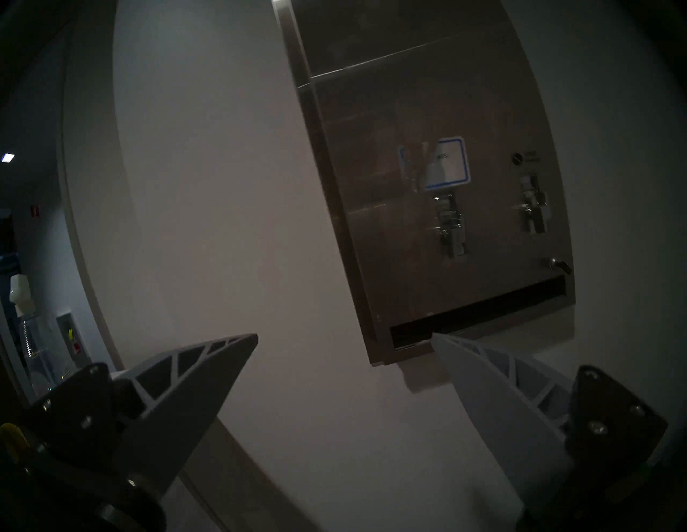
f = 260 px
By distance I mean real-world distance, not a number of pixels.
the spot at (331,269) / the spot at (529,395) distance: 0.302 m.
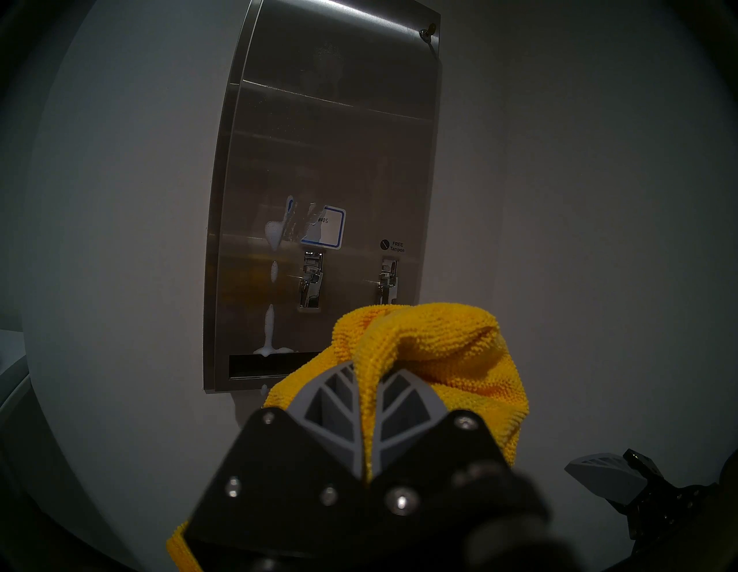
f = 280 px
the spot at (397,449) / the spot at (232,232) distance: 0.350 m.
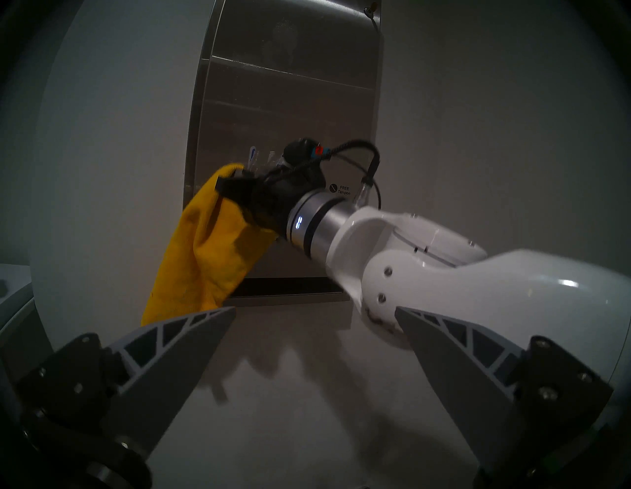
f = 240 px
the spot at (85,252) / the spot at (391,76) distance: 0.701 m.
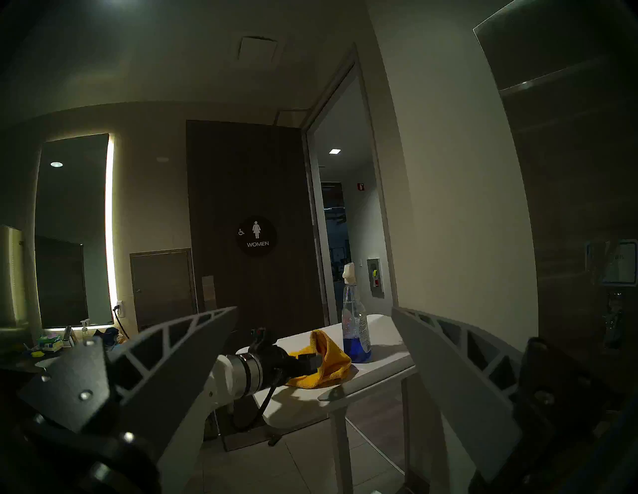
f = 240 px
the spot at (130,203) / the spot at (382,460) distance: 2.438 m.
